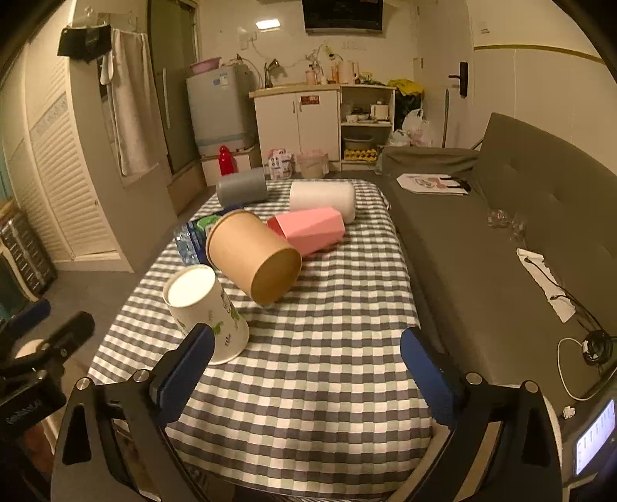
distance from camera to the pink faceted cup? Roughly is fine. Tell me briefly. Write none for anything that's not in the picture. The depth is 0.30 meters.
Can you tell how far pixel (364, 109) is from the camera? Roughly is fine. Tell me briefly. The depth is 1.84 meters.
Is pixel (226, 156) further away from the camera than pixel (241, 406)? yes
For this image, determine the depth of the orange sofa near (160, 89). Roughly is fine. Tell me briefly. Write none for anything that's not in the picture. none
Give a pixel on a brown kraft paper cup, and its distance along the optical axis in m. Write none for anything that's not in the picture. (251, 259), 0.23 meters
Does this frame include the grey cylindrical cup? yes
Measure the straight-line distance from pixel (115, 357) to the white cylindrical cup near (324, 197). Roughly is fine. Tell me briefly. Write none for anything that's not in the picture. Roughly 0.38 meters.
